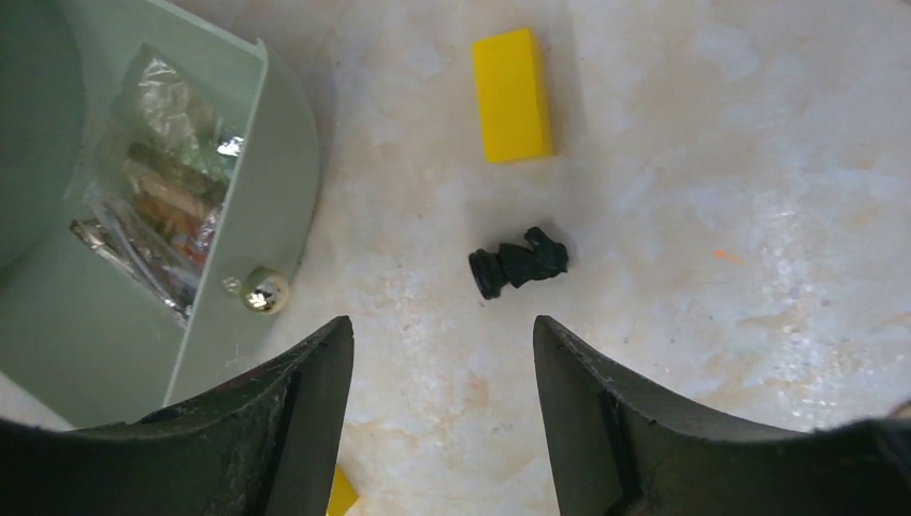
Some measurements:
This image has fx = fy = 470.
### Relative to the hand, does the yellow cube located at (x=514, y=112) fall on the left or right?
Right

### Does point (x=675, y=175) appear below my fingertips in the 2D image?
No

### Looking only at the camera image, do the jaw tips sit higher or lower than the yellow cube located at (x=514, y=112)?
Lower

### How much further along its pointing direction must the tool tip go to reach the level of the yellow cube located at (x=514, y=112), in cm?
8.6cm

